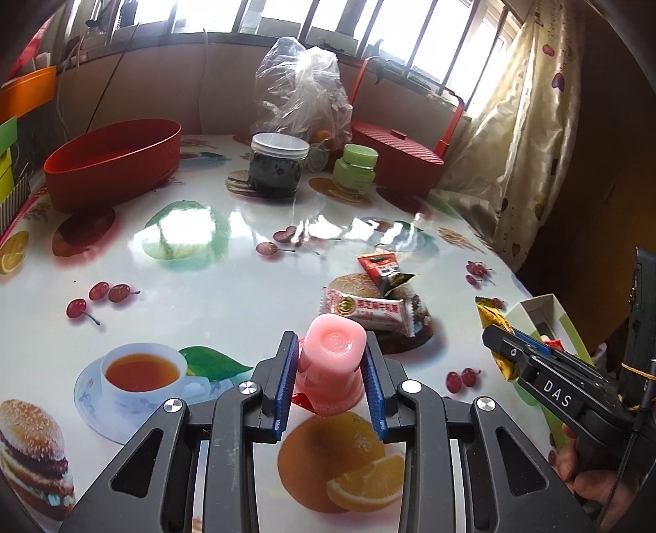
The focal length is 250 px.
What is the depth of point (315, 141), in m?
0.351
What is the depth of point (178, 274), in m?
0.170
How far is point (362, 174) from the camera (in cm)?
32.9
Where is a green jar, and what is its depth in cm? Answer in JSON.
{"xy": [354, 174], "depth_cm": 32.8}
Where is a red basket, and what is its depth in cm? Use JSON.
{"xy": [149, 141], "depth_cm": 29.2}
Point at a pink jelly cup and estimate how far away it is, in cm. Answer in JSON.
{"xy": [329, 376], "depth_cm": 9.6}
